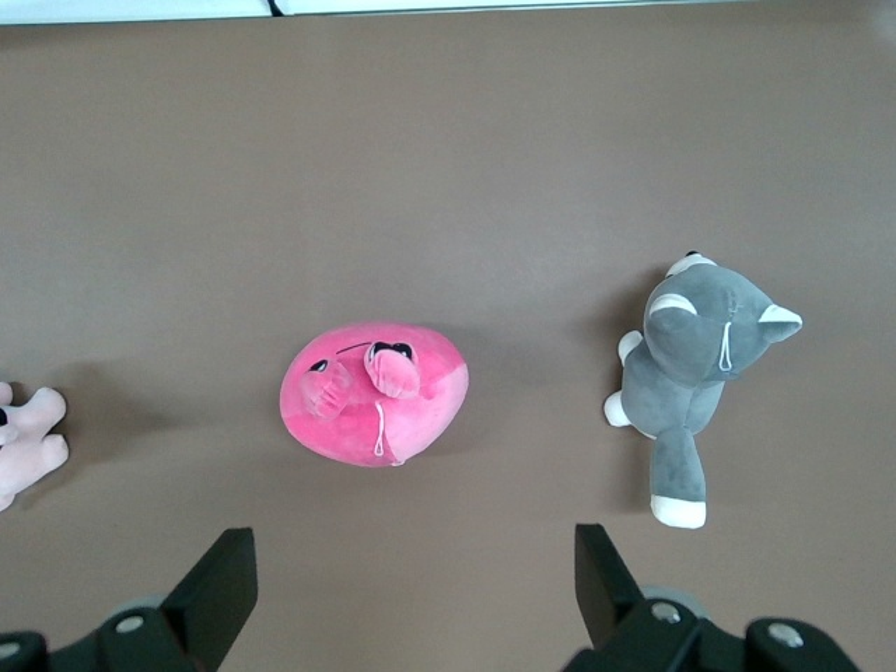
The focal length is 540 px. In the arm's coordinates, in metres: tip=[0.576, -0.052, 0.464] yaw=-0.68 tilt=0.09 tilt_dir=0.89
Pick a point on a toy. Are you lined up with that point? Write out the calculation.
Toy: pixel (371, 391)
Going straight down, the gripper lands at: (436, 393)
Error right in the image: about -0.056 m
Error up in the image: about 0.006 m
Image right, in the arm's axes = (cos(yaw), sin(yaw)) = (cos(-0.68), sin(-0.68)) = (0.778, -0.629)
Image up, in the arm's axes = (-sin(yaw), cos(yaw)) = (0.629, 0.778)
Move = error right * image right + error up * image up = -0.056 * (0.778, -0.629) + 0.006 * (0.629, 0.778) = (-0.040, 0.040) m
Target = tip + move = (0.576, -0.052) + (-0.040, 0.040) = (0.536, -0.012) m
Length of the move = sqrt((-0.040)^2 + 0.040^2) = 0.057 m
Lined up (within 0.02 m)? 0.057 >= 0.02, so no
